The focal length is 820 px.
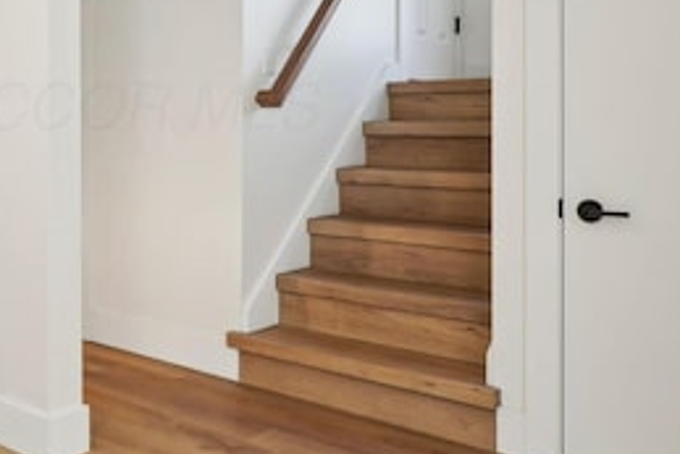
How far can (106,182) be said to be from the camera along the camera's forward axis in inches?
155

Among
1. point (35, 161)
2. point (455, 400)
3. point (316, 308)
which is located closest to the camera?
point (35, 161)

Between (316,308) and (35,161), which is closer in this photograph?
(35,161)

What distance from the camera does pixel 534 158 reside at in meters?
2.87

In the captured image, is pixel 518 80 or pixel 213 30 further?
pixel 213 30

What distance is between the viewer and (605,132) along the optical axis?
2.75 meters

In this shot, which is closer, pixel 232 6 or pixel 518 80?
pixel 518 80

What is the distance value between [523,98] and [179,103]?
5.07 ft

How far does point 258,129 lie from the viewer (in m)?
3.61

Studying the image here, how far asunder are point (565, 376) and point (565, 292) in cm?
27

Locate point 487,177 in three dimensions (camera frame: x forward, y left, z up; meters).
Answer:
(3.63, -0.58, 0.23)

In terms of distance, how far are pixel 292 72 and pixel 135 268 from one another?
4.06ft

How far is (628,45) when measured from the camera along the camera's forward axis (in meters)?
2.67

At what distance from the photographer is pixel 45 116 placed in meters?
2.50

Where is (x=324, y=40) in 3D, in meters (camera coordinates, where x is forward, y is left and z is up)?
(3.96, 0.08, 0.91)

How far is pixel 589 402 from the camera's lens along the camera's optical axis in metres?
2.88

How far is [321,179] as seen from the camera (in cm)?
405

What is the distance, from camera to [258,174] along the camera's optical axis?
363cm

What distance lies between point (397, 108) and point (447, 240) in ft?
3.98

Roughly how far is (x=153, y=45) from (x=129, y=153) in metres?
0.54

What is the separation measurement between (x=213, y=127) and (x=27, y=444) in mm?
1547

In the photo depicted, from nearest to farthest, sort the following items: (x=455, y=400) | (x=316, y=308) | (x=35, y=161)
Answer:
(x=35, y=161), (x=455, y=400), (x=316, y=308)

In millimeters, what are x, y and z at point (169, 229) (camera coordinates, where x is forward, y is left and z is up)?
(3779, 799, -14)
